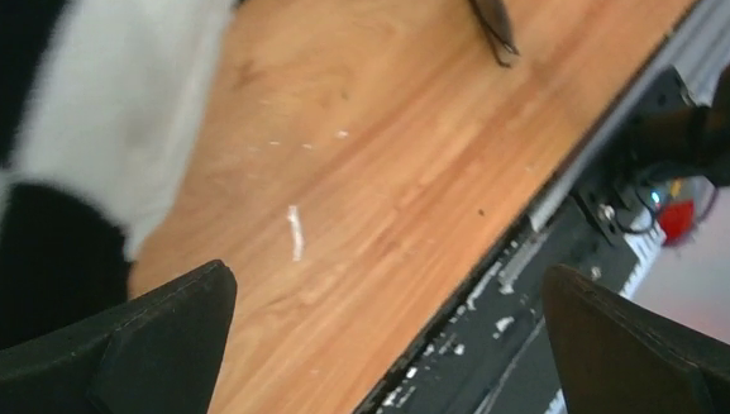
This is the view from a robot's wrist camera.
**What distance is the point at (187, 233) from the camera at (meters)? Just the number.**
0.308

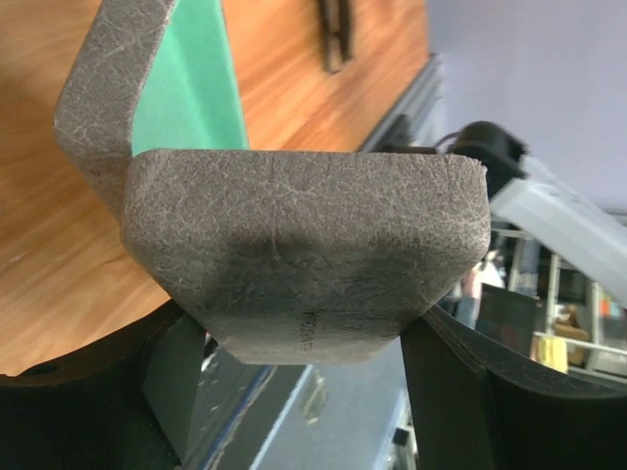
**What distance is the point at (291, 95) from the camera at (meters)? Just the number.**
0.329

